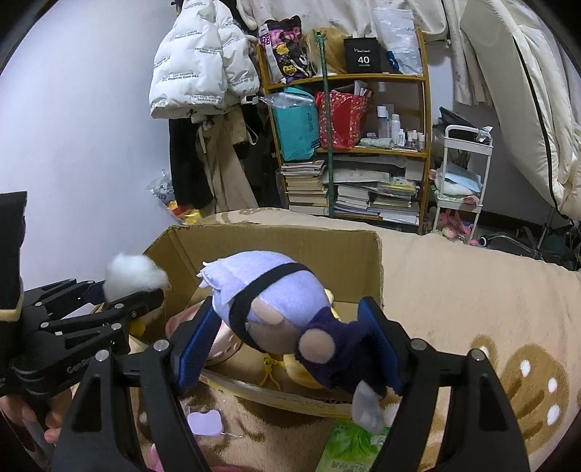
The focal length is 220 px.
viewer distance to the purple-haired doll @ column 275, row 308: 8.5 centimetres.
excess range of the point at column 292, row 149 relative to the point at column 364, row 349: 85.6 centimetres.
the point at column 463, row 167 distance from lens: 74.5 centimetres.
